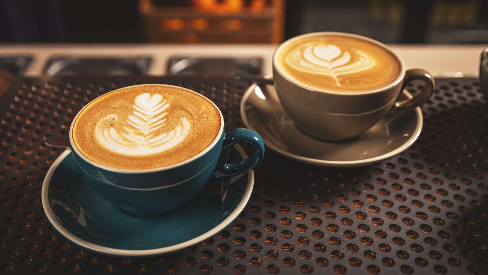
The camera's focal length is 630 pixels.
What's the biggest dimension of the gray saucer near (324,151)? 14.5 cm.
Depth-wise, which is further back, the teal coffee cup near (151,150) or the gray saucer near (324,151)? The gray saucer.
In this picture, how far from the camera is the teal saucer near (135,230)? 44.9 cm.
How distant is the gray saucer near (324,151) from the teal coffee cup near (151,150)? 16.5 cm.
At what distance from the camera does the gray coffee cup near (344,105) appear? 49.2 cm.
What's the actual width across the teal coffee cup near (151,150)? 9.1 cm.
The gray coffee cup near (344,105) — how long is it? 12.3 cm.
